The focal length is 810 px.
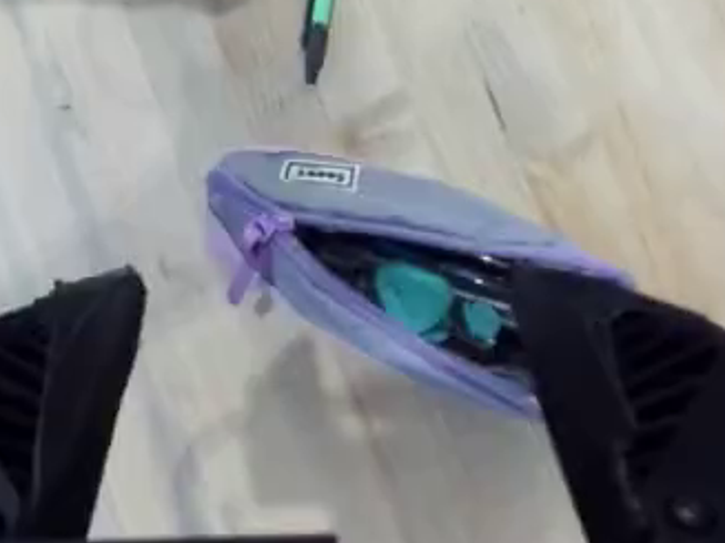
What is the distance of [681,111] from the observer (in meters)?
0.461

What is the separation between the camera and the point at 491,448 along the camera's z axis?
0.457m

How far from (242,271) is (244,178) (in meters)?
0.078

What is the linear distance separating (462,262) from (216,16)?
204 mm

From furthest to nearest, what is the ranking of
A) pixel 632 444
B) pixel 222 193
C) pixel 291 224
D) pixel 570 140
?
pixel 570 140 > pixel 222 193 > pixel 291 224 > pixel 632 444

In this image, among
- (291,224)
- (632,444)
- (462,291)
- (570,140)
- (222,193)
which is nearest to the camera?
(632,444)

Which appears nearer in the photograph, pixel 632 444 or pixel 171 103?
pixel 632 444

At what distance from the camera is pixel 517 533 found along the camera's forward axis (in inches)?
17.92

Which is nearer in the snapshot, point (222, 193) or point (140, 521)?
point (222, 193)

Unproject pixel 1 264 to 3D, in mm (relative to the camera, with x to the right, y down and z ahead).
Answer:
(-211, -4, 464)

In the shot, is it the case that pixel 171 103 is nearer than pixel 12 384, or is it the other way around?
pixel 12 384

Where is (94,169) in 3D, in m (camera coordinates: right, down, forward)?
(-0.157, -0.060, 0.465)

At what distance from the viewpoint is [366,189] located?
391mm

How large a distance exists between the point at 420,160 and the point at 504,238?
0.349 ft

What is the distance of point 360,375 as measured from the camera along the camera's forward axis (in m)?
0.459

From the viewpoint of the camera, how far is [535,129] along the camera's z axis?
1.514ft

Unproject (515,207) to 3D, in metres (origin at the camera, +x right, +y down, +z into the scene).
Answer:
(0.086, -0.037, 0.461)

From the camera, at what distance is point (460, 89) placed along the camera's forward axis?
46.3cm

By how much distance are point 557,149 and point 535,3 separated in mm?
86

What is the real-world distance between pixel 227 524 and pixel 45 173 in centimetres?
22.7

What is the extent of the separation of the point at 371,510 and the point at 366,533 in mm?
12

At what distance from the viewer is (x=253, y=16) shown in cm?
46.6

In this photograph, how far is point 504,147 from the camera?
461 mm
